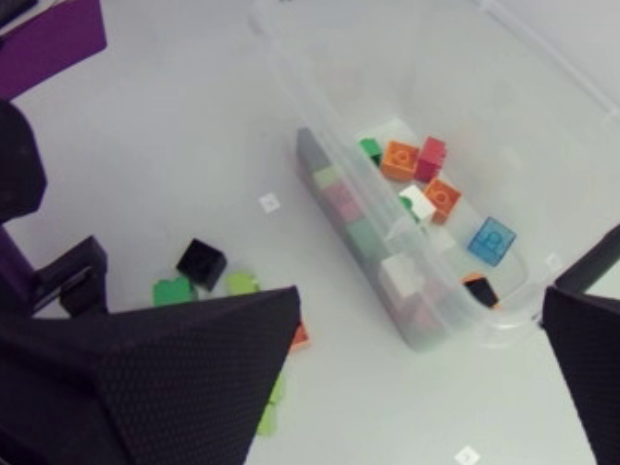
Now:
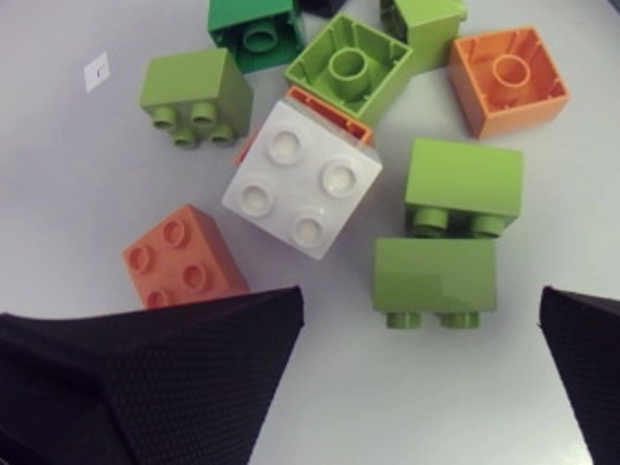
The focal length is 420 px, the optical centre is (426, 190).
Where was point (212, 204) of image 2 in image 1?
hidden
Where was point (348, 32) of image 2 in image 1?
hidden
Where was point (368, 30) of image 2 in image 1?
hidden
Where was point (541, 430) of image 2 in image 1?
out of view
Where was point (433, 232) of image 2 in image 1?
hidden
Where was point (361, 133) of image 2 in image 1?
hidden
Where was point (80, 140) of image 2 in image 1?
hidden
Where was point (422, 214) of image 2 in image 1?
hidden
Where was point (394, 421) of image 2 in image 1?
out of view
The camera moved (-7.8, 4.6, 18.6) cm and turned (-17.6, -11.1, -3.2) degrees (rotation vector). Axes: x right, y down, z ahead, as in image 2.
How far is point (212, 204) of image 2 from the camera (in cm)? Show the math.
Match in image 1: hidden, so can't triangulate
Depth ≈ 13.8 cm
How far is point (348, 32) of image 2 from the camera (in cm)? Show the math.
Match in image 1: hidden, so can't triangulate
Depth ≈ 14.1 cm
